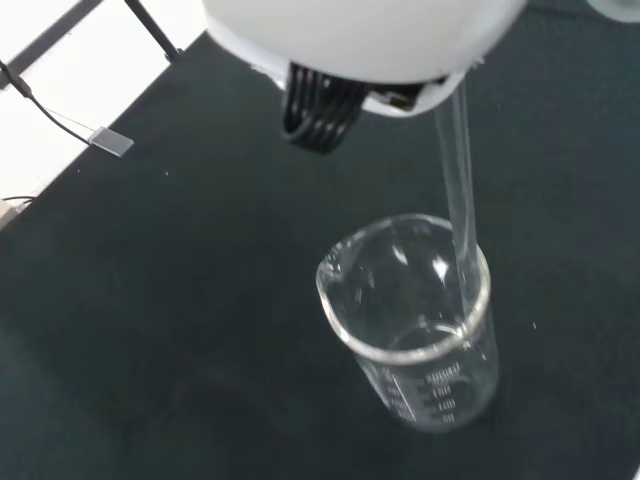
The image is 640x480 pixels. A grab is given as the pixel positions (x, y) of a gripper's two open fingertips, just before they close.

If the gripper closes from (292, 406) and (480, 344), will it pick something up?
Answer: No

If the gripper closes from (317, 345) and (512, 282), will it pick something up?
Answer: Yes

